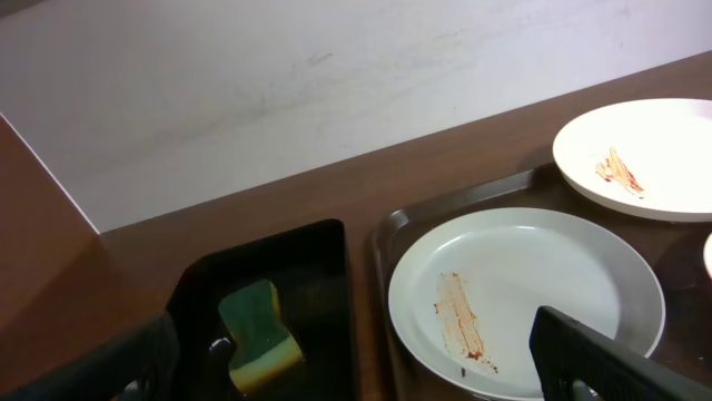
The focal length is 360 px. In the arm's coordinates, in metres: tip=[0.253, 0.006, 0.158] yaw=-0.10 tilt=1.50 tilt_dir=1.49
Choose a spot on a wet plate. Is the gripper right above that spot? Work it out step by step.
Wet plate: pixel (507, 261)
Going straight down, the gripper lands: below the picture
Gap right in the picture ≈ 0.091 m
Gap up in the picture ≈ 0.185 m
Picture right, in the arm's axes = (cos(yaw), sin(yaw)) = (cos(-0.10), sin(-0.10)) = (0.995, -0.100)
Picture up, in the arm's axes = (-sin(yaw), cos(yaw)) = (0.100, 0.995)
Move = gap right · picture right + gap up · picture up = 0.091 · (0.995, -0.100) + 0.185 · (0.100, 0.995) = (0.109, 0.175) m
Goal = tip + move = (0.253, 0.006) + (0.109, 0.175) = (0.362, 0.181) m
Length of the move = √(0.109² + 0.175²) = 0.206 m
Lined up (within 0.02 m)? 0.206 ≥ 0.02, so no
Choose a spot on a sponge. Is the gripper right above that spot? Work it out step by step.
Sponge: pixel (268, 354)
Going straight down, the gripper lands: below the picture
Gap right in the picture ≈ -0.119 m
Gap up in the picture ≈ 0.126 m
Picture right, in the arm's axes = (cos(yaw), sin(yaw)) = (cos(-0.10), sin(-0.10)) = (0.995, -0.100)
Picture up, in the arm's axes = (-sin(yaw), cos(yaw)) = (0.100, 0.995)
Move = gap right · picture right + gap up · picture up = -0.119 · (0.995, -0.100) + 0.126 · (0.100, 0.995) = (-0.106, 0.137) m
Goal = tip + move = (0.253, 0.006) + (-0.106, 0.137) = (0.147, 0.143) m
Length of the move = √((-0.106)² + 0.137²) = 0.173 m
Lined up (within 0.02 m)? 0.173 ≥ 0.02, so no
